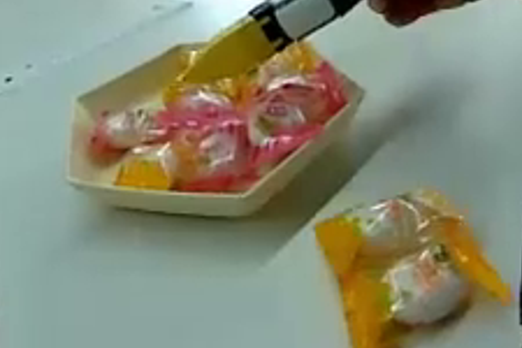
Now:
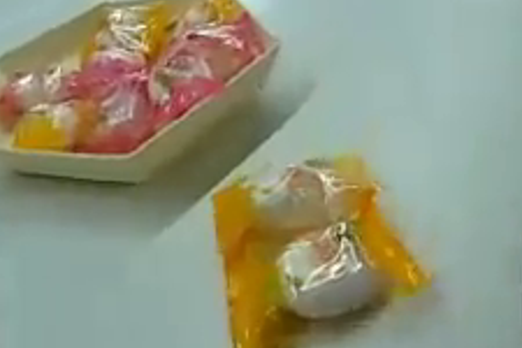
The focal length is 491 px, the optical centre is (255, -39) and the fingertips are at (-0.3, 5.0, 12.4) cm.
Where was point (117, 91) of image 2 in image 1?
[214, 134]
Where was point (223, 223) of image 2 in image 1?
[332, 251]
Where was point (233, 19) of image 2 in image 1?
[314, 68]
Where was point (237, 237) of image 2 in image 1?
[349, 262]
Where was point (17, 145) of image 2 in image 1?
[119, 183]
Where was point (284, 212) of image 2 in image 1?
[387, 239]
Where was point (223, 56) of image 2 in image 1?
[312, 103]
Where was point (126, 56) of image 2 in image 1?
[215, 100]
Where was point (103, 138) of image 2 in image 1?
[204, 177]
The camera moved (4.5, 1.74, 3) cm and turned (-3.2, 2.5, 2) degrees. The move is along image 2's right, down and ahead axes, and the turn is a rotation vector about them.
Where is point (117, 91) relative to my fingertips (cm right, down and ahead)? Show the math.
Same point in image 1: (214, 134)
Lens distortion: too large to triangulate
Depth ~ 26.6 cm
Right of the camera ~ -7.9 cm
Down from the camera ~ 7.5 cm
From the fingertips = (right, down, depth) - fingertips = (-7.9, 7.5, 26.6) - (-0.3, 5.0, 12.4) = (-7.6, 2.5, 14.2) cm
Between the fingers? no
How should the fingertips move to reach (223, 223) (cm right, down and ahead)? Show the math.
Same point in image 1: (332, 251)
Lens distortion: too large to triangulate
Depth ~ 17.7 cm
Right of the camera ~ -1.3 cm
Down from the camera ~ 10.6 cm
From the fingertips = (right, down, depth) - fingertips = (-1.3, 10.6, 17.7) - (-0.3, 5.0, 12.4) = (-1.0, 5.6, 5.3) cm
Between the fingers? no
